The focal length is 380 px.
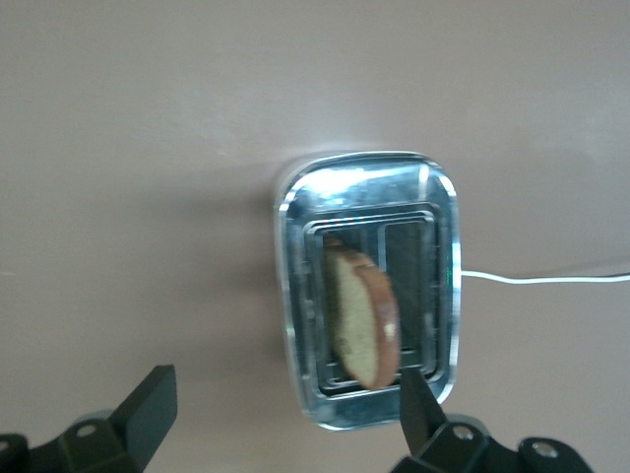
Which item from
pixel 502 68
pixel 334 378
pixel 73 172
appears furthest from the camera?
pixel 502 68

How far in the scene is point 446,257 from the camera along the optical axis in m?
0.329

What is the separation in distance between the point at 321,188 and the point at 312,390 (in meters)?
0.179

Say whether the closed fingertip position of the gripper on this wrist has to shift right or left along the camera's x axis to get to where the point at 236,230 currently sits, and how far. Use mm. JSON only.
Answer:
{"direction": "left", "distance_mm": 91}

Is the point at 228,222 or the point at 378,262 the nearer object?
the point at 378,262

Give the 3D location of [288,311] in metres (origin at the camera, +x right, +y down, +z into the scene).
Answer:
(-0.024, 0.063, 0.326)

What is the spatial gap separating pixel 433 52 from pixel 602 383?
1.925 feet

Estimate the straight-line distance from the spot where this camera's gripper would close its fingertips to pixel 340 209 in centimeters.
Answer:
16.7

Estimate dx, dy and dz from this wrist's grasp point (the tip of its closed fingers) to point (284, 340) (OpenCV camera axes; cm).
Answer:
(-3.4, 8.1, 35.9)

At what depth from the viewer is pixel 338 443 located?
572 mm

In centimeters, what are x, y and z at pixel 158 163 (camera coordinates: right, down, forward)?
(-18.9, -8.9, 45.2)

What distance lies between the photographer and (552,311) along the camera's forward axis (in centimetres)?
57.4

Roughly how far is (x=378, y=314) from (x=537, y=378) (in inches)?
18.79

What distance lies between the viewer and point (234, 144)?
0.460m

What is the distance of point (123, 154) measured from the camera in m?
0.445

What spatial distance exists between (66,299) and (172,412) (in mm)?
411

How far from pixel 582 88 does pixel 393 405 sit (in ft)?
1.576

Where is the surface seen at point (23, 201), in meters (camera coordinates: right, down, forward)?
(-0.343, -0.043, 0.440)

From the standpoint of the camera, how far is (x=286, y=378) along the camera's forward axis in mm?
536

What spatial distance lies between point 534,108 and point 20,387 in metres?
0.762

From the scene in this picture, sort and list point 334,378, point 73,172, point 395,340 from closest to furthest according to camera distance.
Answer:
point 395,340
point 334,378
point 73,172

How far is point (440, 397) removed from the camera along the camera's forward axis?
36.0 centimetres

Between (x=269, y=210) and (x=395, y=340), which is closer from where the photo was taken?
(x=395, y=340)

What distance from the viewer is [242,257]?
19.30 inches

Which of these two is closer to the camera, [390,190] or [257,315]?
[390,190]

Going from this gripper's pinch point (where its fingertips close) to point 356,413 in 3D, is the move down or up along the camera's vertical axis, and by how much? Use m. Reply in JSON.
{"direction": "down", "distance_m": 0.101}

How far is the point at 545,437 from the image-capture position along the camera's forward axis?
62.4 cm
